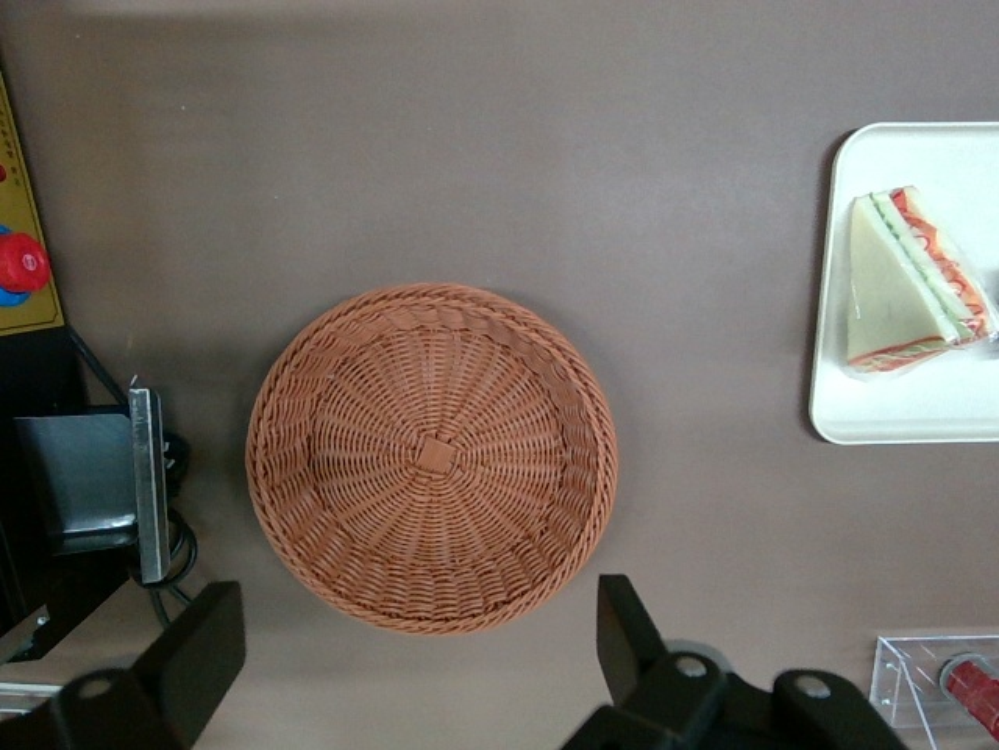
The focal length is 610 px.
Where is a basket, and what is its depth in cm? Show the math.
Pixel: (431, 446)
Edges: (247, 459), (615, 459)
Span in pixels = 615 - 247 = 368 px
Actual span ≈ 28.9 cm
Distance = focal length × actual span / span in pixels = 610 × 28.9 / 368 = 47.9 cm
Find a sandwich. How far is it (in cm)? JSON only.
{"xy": [917, 305], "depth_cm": 43.1}
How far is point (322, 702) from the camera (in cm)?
58.5
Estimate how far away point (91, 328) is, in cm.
50.1
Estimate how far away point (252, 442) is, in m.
0.469
